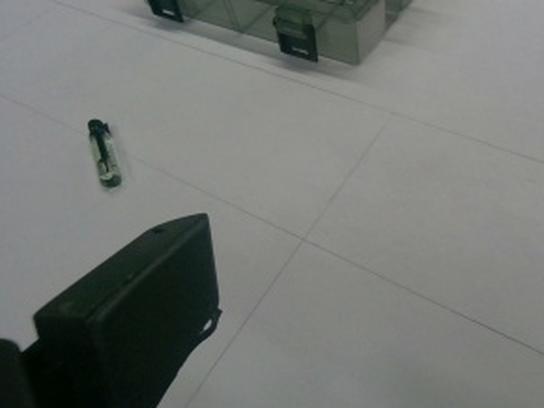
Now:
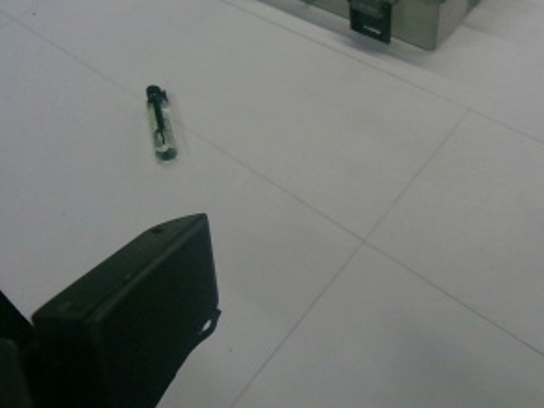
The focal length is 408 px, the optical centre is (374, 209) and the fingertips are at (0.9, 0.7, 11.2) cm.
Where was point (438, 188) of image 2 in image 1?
[369, 185]
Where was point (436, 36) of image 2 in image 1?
[358, 51]
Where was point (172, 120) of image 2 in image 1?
[116, 150]
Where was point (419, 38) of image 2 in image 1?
[344, 54]
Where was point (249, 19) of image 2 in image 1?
[185, 51]
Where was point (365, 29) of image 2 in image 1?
[294, 50]
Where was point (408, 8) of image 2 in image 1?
[330, 28]
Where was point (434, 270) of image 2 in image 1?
[371, 258]
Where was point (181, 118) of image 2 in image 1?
[124, 146]
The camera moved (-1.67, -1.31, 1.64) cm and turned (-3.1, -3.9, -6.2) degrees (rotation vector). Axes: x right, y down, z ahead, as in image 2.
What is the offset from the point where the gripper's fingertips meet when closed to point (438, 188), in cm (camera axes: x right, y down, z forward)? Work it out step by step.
In image 1: (369, 185)
Lens distortion: small
Corrected for the turn = (369, 185) rotated by (3.1, 3.9, 6.2) degrees = (401, 164)
Parallax in x = 401 - 438 = -37 px
Pixels from centre = 401 - 374 = 27 px
Depth = (focal length * move right - pixels from centre * move ahead) / parallax = (408 * (-1.67) - 27 * 1.64) / (-37) = (-681.36 - 44.28) / (-37) = -725.64 / (-37) = 19.6 cm
Right of the camera = (x - centre x) * depth / focal length = (438 - 374) * 19.6 / 408 = 3.1 cm
Down from the camera = (y - centre y) * depth / focal length = (188 - 209) * 19.6 / 408 = -1.0 cm
Offset = (right, down, depth) - fingertips = (3.1, -1.0, 19.6) - (0.9, 0.7, 11.2) = (2.2, -1.7, 8.4) cm
Between the fingers? no
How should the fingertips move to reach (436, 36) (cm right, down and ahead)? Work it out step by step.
In image 1: (358, 51)
Lens distortion: small
Corrected for the turn = (358, 51) rotated by (3.1, 3.9, 6.2) degrees = (404, 26)
Parallax in x = 404 - 436 = -32 px
Pixels from centre = 404 - 374 = 30 px
Depth = (focal length * move right - pixels from centre * move ahead) / parallax = (408 * (-1.67) - 30 * 1.64) / (-32) = (-681.36 - 49.2) / (-32) = -730.56 / (-32) = 22.8 cm
Right of the camera = (x - centre x) * depth / focal length = (436 - 374) * 22.8 / 408 = 3.5 cm
Down from the camera = (y - centre y) * depth / focal length = (36 - 209) * 22.8 / 408 = -9.7 cm
Offset = (right, down, depth) - fingertips = (3.5, -9.7, 22.8) - (0.9, 0.7, 11.2) = (2.6, -10.4, 11.6) cm
Between the fingers? no
